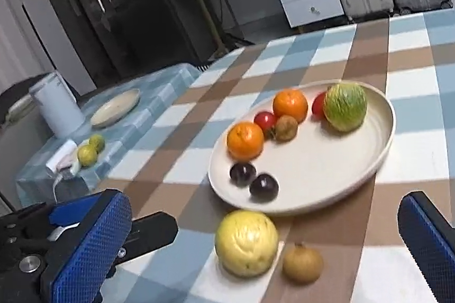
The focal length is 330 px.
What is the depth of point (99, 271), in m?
0.080
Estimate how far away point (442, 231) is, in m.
0.082
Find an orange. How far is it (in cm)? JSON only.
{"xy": [289, 103], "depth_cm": 37.7}
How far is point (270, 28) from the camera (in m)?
2.430
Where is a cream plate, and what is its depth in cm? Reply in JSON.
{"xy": [321, 165], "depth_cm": 31.2}
